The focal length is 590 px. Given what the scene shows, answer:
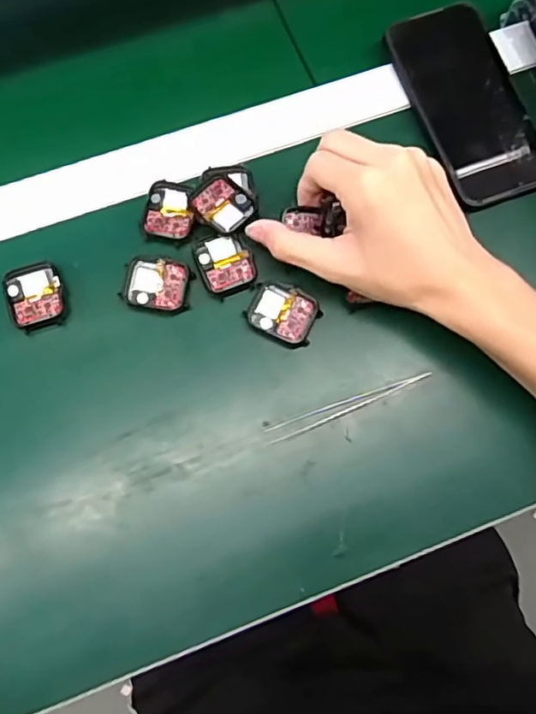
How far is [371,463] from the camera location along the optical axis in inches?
15.17

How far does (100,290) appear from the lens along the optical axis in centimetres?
40.2

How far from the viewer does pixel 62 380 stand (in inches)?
15.53

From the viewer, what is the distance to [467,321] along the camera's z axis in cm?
36.4

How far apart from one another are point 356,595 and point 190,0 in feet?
4.100

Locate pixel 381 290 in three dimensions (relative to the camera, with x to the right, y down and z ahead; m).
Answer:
(0.072, -0.043, 0.374)

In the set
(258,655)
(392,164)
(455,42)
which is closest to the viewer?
(392,164)

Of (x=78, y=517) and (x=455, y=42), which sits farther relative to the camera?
(x=455, y=42)

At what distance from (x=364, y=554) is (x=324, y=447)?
0.228ft

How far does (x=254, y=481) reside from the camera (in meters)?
0.383

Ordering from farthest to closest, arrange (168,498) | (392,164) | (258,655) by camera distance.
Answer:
1. (258,655)
2. (168,498)
3. (392,164)

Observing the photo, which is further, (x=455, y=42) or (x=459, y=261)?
(x=455, y=42)

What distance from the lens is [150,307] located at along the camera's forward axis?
1.312 feet

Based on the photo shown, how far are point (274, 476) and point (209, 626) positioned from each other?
0.317 feet

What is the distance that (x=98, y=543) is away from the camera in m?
0.376

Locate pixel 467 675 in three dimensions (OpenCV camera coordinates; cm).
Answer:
(15.9, 25.4, 48.2)

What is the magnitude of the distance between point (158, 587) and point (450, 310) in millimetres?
249

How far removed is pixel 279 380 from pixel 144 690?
1.224 feet

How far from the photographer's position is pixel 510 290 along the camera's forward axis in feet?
1.184

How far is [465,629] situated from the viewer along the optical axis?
1.677ft

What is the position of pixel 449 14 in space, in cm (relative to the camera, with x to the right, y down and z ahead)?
(14.1, -26.6, 44.5)

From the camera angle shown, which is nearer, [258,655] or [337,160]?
[337,160]

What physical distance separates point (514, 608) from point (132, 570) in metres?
0.377
